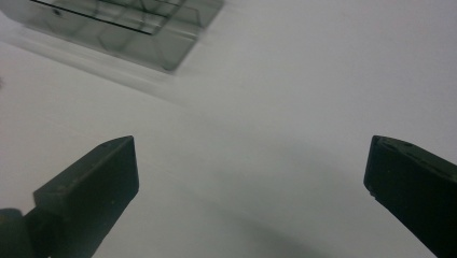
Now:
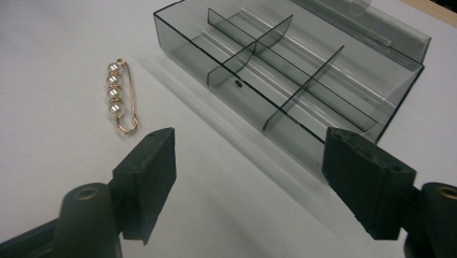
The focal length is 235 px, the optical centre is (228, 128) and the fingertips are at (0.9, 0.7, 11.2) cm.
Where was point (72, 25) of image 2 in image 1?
out of view
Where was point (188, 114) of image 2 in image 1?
[47, 63]
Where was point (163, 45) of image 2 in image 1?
[13, 16]
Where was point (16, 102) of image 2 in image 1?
out of view
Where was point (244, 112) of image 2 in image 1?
[92, 43]
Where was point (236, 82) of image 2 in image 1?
[53, 11]
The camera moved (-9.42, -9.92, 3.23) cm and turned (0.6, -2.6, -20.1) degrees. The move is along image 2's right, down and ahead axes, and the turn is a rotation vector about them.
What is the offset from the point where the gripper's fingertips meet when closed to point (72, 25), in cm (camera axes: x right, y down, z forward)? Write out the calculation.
Match in image 1: out of view, so can't triangulate
Depth: about 22.9 cm
Right of the camera: about -15.3 cm
Down from the camera: about -10.2 cm
From the fingertips = (right, down, depth) - fingertips = (-15.3, -10.2, 22.9) - (0.9, 0.7, 11.2) = (-16.2, -10.9, 11.7) cm
Would the fingertips close on that exact spot? no
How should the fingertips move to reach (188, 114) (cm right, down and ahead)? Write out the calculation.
Match in image 1: (47, 63)
Lens distortion: small
Without the rotation = (47, 63) rotated by (-0.6, 2.6, 20.1) degrees = (95, 13)
Parallax in y = 13 - 114 = -101 px
Pixels from centre = 13 - 128 = -115 px
Depth = (focal length * move down - pixels from centre * move ahead) / parallax = (235 * (-9.92) - (-115) * 3.23) / (-101) = (-2331.2 - (-371.45)) / (-101) = -1959.75 / (-101) = 19.4 cm
Right of the camera = (x - centre x) * depth / focal length = (188 - 228) * 19.4 / 235 = -3.3 cm
Down from the camera = (y - centre y) * depth / focal length = (114 - 128) * 19.4 / 235 = -1.2 cm
From the fingertips = (right, down, depth) - fingertips = (-3.3, -1.2, 19.4) - (0.9, 0.7, 11.2) = (-4.2, -1.9, 8.2) cm
Would the fingertips close on that exact spot? no
